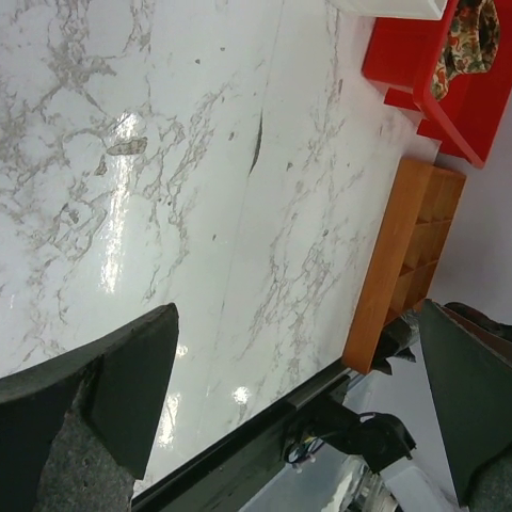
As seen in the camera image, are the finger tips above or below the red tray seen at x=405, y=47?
below
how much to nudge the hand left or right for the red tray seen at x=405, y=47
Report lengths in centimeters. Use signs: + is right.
+10.2
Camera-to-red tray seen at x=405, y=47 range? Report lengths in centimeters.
39.6
